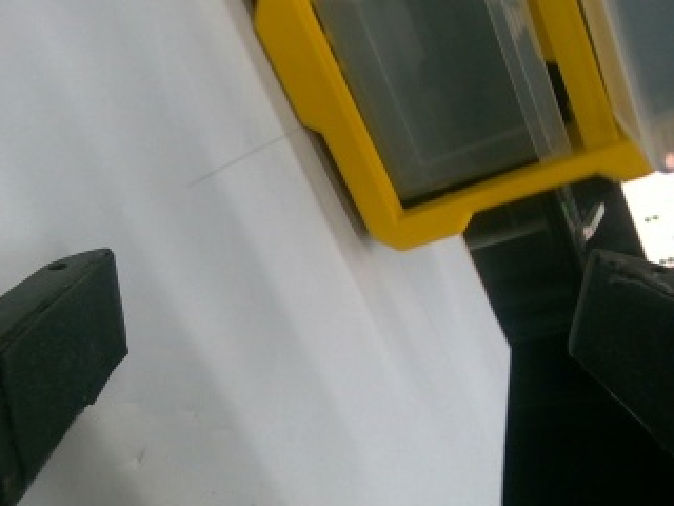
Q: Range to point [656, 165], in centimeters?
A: 18.0
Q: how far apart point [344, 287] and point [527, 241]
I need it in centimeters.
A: 141.0
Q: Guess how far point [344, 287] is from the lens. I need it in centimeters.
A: 21.6
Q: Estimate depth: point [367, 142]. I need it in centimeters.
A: 21.9
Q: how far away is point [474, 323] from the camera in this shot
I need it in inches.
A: 15.2
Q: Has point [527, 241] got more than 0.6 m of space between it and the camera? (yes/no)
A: Yes
